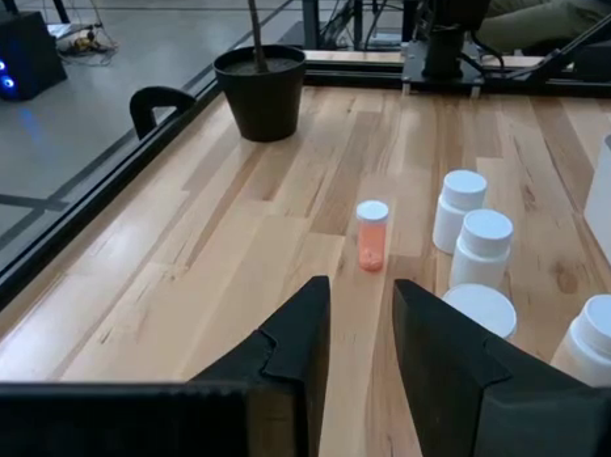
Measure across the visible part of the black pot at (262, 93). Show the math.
Real span ~ 9.5 cm
Edges: (226, 93), (300, 93)
Span in pixels = 300 - 226 = 74 px
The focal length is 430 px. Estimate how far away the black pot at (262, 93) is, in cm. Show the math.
Distance from the camera = focal length * real span / span in pixels = 430 * 9.5 / 74 = 55.2 cm
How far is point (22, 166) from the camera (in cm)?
223.4
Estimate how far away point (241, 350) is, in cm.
7.0
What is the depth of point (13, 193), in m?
2.031
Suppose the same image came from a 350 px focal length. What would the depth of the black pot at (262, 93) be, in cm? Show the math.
Distance from the camera = focal length * real span / span in pixels = 350 * 9.5 / 74 = 44.9 cm
